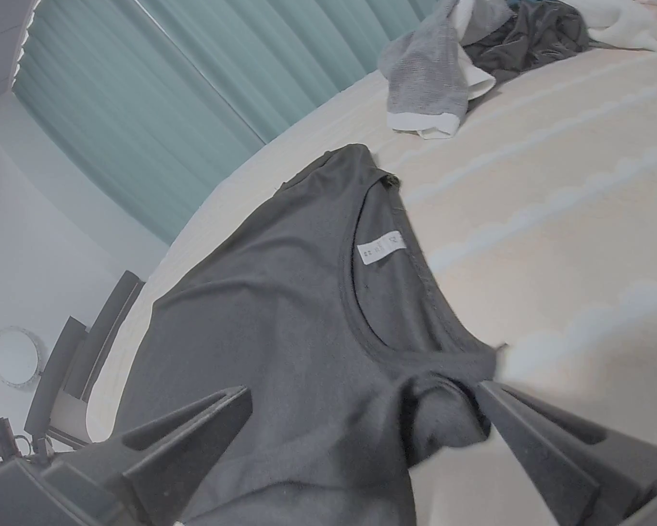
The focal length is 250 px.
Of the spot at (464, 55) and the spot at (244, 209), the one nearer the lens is the spot at (464, 55).
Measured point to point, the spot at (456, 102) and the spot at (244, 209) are 47 cm apart.
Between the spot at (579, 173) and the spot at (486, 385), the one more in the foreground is the spot at (486, 385).
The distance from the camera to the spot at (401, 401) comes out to 11 cm.
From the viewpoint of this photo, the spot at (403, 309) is 14 cm away.
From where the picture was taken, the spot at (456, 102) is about 23 cm away.
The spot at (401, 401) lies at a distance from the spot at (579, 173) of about 18 cm.
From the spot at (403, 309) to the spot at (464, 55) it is 31 cm.
